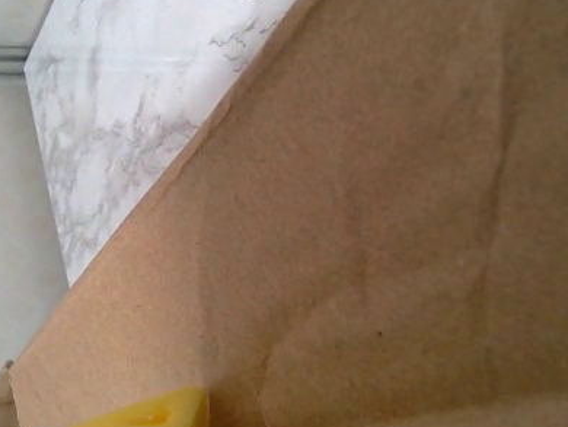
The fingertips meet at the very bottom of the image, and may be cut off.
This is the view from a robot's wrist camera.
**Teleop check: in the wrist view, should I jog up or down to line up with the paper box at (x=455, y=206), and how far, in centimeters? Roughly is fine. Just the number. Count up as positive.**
5

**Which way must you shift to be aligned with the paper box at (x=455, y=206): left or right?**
right

